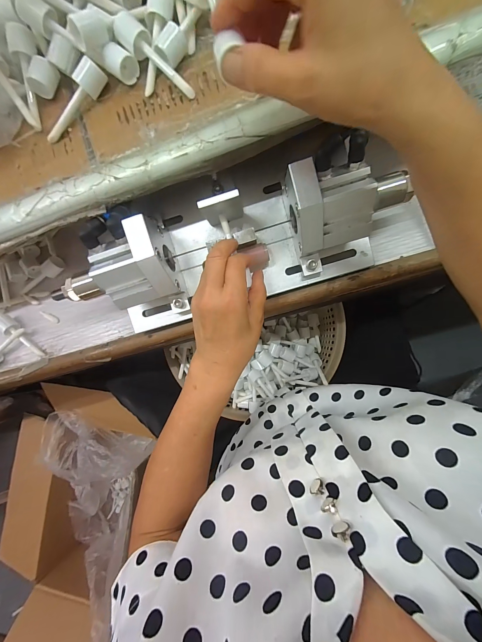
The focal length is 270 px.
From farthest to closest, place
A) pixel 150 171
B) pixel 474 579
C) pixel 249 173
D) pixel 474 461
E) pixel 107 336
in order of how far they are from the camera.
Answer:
pixel 107 336
pixel 249 173
pixel 150 171
pixel 474 461
pixel 474 579

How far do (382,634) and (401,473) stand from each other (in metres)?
0.083

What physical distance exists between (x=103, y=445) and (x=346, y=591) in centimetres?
66.4

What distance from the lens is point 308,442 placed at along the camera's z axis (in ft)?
0.680

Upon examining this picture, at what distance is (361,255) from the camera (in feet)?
0.927

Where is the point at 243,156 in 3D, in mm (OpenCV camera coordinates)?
(2, -140, 226)

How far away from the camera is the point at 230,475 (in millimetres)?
213

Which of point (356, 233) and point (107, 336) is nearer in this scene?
point (356, 233)

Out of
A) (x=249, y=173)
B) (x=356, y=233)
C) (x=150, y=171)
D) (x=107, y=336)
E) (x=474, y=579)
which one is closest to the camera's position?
(x=474, y=579)

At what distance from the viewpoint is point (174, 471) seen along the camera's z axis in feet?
0.810

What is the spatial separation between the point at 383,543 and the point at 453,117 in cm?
21.9

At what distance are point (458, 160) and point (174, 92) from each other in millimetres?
222

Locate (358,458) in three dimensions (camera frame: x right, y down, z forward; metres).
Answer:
(0.089, 0.104, 0.201)

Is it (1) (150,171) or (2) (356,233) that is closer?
(1) (150,171)

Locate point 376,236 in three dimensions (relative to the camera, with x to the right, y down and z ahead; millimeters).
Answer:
(156, -97, 305)

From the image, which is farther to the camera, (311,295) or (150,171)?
(311,295)

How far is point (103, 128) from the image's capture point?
23.9 cm

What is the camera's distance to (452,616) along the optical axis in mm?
113

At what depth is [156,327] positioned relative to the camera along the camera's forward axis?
12.06 inches

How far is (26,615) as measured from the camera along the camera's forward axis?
28.77 inches

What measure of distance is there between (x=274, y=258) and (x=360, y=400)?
17.0 cm

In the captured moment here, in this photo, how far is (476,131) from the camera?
0.135 meters

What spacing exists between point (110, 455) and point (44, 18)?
0.715 metres
